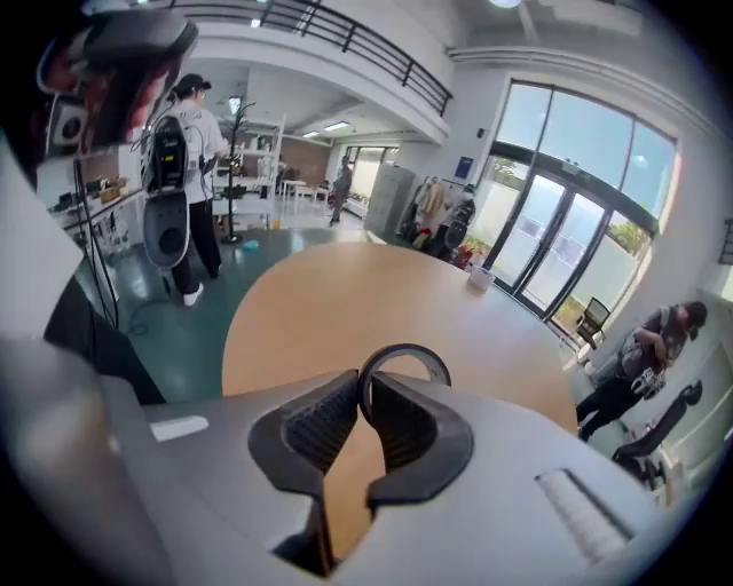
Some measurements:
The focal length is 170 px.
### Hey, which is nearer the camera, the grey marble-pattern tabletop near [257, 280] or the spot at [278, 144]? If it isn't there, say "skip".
skip

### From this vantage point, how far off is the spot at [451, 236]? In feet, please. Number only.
8.1

